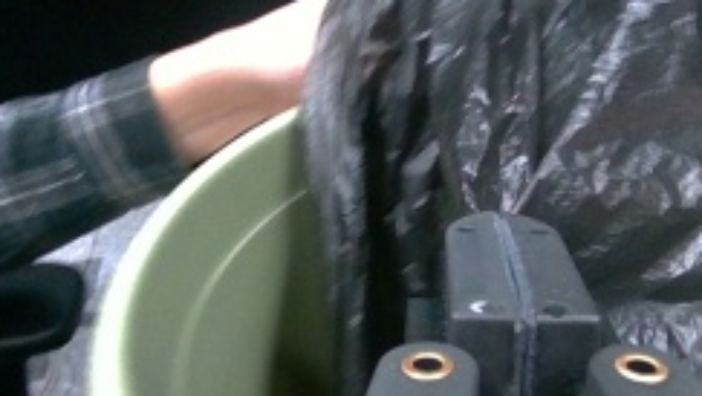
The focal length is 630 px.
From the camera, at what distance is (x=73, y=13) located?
1172 millimetres

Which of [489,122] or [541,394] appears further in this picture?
[489,122]

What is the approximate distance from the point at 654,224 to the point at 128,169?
0.303 meters

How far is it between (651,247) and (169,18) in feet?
3.800

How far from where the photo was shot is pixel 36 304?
1.596 ft

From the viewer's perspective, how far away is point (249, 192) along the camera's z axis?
0.757 ft

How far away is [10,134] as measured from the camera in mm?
379

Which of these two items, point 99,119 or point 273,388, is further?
point 99,119

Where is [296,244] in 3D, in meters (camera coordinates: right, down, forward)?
(-0.020, 0.018, 0.246)

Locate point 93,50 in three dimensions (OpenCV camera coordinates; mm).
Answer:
(-461, -267, 1214)

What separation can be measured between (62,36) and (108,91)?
0.938 m

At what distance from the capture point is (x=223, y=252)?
224mm

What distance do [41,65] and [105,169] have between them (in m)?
0.978

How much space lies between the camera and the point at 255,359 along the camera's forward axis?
233 mm

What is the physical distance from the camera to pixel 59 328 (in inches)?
18.59

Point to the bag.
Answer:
[657, 117]

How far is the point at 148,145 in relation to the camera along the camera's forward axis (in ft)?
1.198

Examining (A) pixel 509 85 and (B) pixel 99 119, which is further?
(B) pixel 99 119
